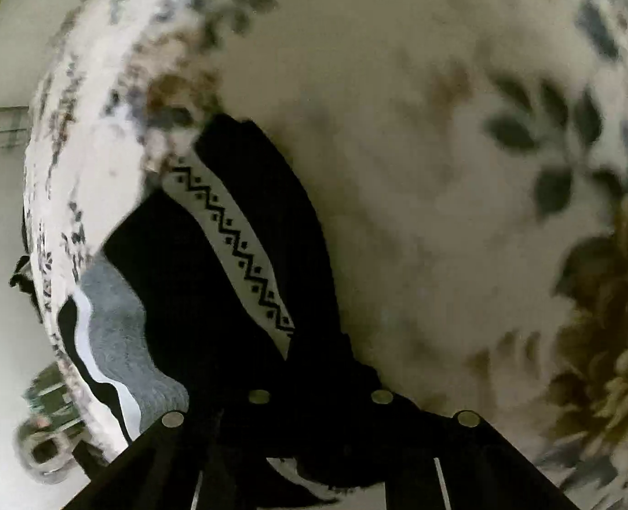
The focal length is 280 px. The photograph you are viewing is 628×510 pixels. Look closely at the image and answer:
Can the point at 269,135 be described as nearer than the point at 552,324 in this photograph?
No

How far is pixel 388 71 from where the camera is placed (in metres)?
0.12

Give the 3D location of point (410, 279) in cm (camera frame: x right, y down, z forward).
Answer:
(4.9, 1.2, 13.8)

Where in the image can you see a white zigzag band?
(236, 242)

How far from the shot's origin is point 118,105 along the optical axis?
8.76 inches

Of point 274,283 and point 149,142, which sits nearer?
point 274,283

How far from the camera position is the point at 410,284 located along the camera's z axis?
13.8 cm

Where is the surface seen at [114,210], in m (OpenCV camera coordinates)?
(-0.211, -0.050, 0.244)

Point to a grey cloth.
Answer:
[117, 325]

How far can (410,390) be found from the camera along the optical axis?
0.483 ft

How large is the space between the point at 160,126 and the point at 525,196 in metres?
0.26

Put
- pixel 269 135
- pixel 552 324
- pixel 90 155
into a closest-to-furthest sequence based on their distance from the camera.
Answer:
pixel 552 324, pixel 269 135, pixel 90 155

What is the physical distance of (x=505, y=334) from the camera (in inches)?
4.70

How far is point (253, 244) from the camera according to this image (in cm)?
14.1

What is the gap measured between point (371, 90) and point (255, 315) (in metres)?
0.13

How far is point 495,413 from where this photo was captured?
0.12m

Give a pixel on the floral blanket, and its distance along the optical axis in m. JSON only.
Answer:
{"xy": [459, 188], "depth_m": 0.120}

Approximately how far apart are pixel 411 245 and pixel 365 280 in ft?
0.10

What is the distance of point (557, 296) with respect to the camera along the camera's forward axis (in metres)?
0.10

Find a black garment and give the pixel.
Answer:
[213, 315]

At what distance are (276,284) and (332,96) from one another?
10.6cm
